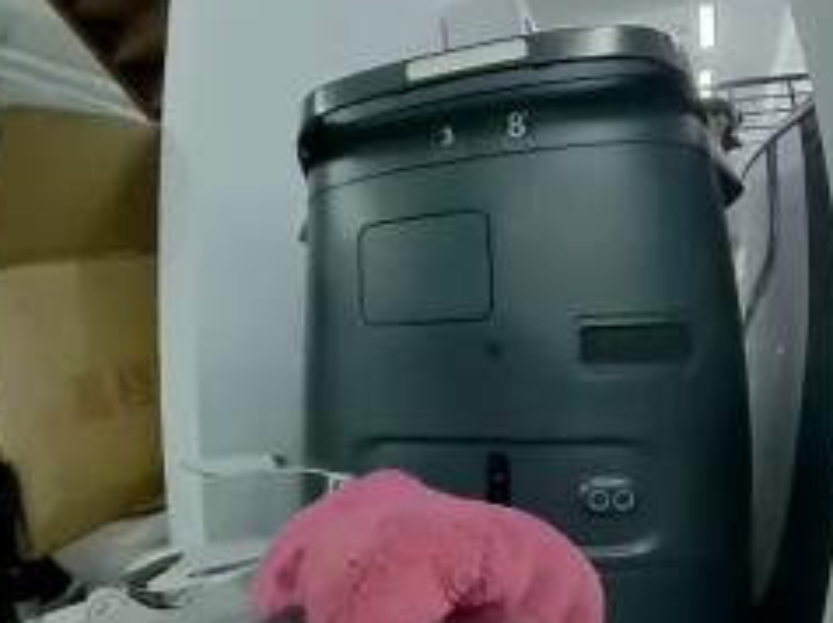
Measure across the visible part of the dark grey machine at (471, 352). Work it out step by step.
Real size: about 50.5 cm
Endpoints: (305, 354), (742, 349)
Size in pixels = sqrt((742 - 305)^2 + (354 - 349)^2) = 437 px
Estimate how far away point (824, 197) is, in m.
0.541
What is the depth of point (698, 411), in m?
0.477
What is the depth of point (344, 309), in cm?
63.0
